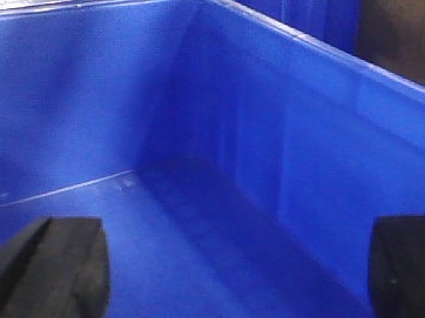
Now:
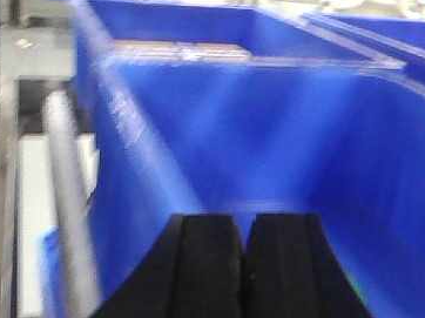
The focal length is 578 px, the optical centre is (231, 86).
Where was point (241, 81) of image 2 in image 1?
[3, 38]
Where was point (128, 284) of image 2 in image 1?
on the gripper
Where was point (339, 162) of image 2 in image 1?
[169, 111]
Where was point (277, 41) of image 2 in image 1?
out of view
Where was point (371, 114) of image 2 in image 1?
[196, 47]
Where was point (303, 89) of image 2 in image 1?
[99, 32]
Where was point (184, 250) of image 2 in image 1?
on the gripper
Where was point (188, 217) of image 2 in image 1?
on the gripper
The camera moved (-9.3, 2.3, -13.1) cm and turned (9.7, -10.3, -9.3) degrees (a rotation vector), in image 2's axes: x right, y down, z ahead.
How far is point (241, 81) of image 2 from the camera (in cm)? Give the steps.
In image 1: (3, 38)
Lens distortion: small
Without the rotation = (3, 38) rotated by (-9.7, 10.3, 9.3) degrees = (119, 110)
Disparity in x = 119 - 241 = -122 px
Pixels from centre = 119 - 231 = -112 px
Depth = (focal length × move right - pixels from centre × move ahead) / disparity = (578 × (-9.3) - (-112) × (-13.1)) / (-122) = (-5375.4 - 1467.2) / (-122) = -6842.6 / (-122) = 56.1 cm
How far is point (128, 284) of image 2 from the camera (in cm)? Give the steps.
In image 1: it moves with the camera, so can't triangulate
Depth by eye ≈ 9.0 cm
